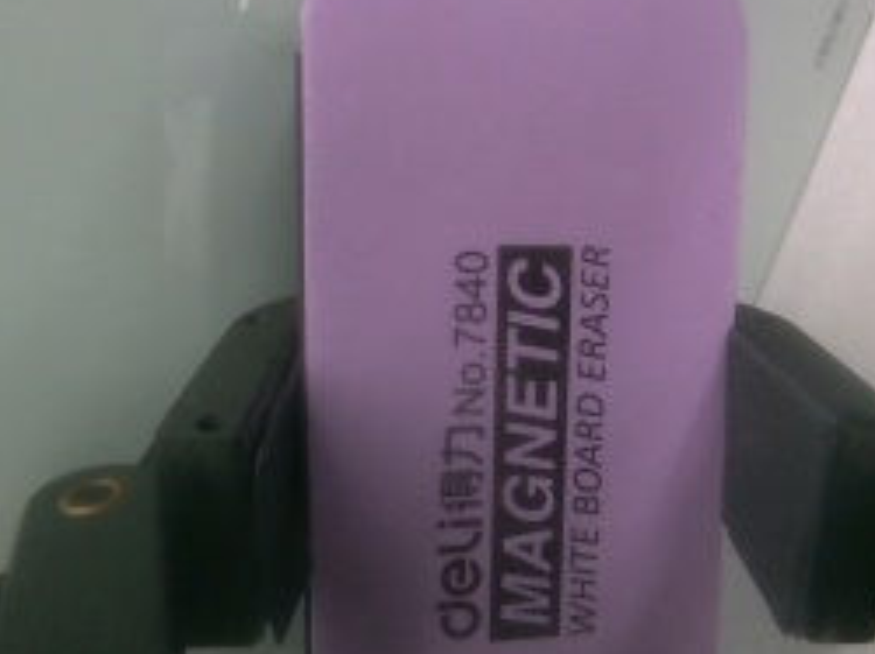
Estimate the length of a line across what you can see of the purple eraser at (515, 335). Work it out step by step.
True span ≈ 4.4 cm
Opposite edges: (306, 335), (722, 335)
Span in pixels = 722 - 306 = 416 px
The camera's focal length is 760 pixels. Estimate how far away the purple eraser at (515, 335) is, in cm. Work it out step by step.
Distance from the camera = focal length · true span / span in pixels = 760 · 4.4 / 416 = 8.0 cm
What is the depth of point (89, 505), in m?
0.06
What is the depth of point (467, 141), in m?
0.08
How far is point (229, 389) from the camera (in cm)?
7.5
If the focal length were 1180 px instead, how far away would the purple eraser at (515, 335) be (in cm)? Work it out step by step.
Distance from the camera = focal length · true span / span in pixels = 1180 · 4.4 / 416 = 12.5 cm
